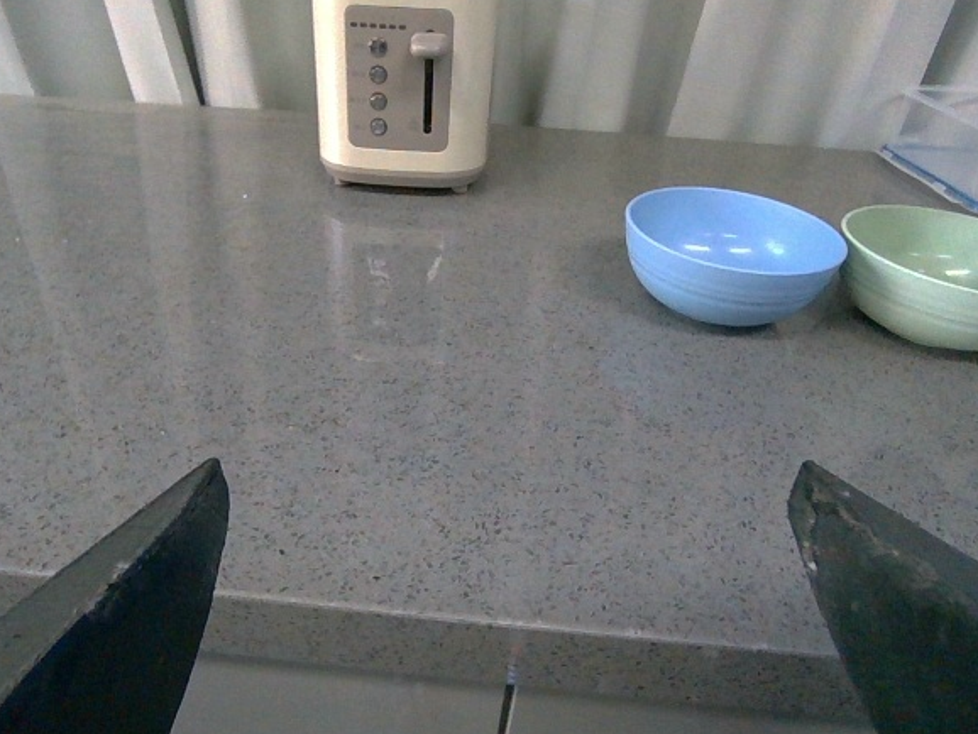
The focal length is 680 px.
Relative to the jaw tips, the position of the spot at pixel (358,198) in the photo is higher.
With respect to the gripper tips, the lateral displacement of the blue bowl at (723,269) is 15 centimeters right.
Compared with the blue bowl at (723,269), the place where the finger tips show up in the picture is lower.
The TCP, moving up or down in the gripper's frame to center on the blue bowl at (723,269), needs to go 8 centimeters down.
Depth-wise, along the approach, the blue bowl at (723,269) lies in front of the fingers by 27 centimeters.
